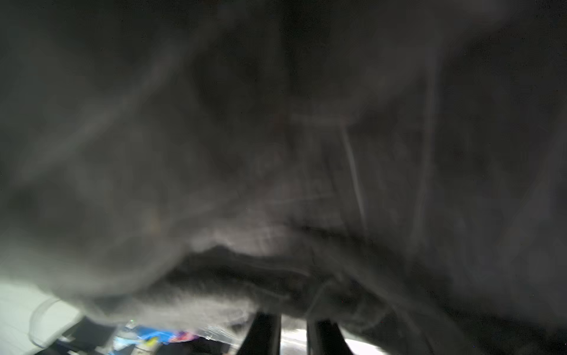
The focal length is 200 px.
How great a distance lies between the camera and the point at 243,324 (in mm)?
105

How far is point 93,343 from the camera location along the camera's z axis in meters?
0.315

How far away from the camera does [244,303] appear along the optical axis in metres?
0.100

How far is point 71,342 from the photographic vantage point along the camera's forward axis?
30.4 centimetres

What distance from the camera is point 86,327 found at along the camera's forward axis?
32.3 cm

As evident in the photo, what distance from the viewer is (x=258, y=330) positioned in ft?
0.213

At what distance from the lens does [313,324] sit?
0.066 metres

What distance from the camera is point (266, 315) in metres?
0.072

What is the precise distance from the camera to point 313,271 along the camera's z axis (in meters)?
0.086
